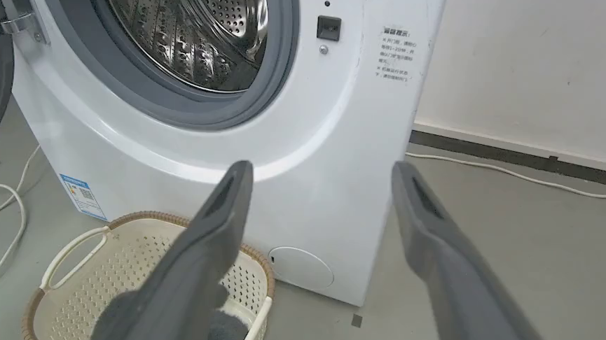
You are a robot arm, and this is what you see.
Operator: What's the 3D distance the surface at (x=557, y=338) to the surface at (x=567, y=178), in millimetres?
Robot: 459
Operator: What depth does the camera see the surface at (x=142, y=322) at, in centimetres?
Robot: 6.3
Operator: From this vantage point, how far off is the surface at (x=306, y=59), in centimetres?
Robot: 35.4
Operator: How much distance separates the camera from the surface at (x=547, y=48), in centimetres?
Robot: 71.5
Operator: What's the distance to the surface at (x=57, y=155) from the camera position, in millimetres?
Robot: 618
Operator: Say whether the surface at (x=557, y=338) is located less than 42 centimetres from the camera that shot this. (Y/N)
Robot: N
